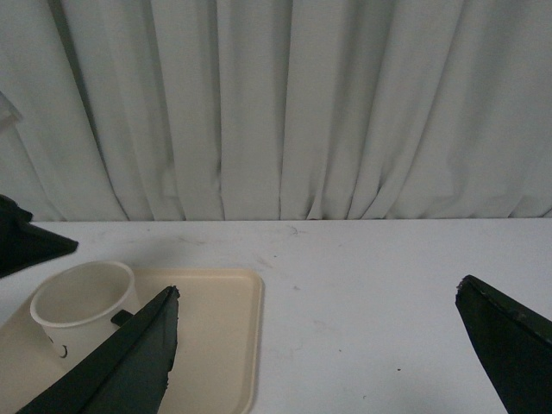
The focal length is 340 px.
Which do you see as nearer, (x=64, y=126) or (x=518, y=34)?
(x=518, y=34)

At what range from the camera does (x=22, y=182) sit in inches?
22.65

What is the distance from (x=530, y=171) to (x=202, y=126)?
1.738ft

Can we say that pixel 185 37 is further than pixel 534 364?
Yes

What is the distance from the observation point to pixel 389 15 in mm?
433

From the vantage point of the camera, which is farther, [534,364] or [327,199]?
[327,199]

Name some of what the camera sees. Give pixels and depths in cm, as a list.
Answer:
- mug (81,297): 39.8 cm
- plate (216,328): 41.4 cm

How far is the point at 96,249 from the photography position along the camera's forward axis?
0.561 meters

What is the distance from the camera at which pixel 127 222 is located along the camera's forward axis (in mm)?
635

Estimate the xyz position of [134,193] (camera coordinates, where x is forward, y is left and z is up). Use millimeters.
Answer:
(595, 246, 30)

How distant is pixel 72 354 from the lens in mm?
336

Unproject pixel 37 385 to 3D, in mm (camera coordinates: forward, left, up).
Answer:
(351, 246, -180)

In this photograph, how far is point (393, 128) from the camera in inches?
19.95

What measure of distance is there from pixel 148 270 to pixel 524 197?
0.637 metres

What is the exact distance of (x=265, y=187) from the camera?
0.581 metres

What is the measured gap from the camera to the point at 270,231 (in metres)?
0.603

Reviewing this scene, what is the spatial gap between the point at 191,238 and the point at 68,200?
0.230 meters

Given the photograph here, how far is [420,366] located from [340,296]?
5.10 inches
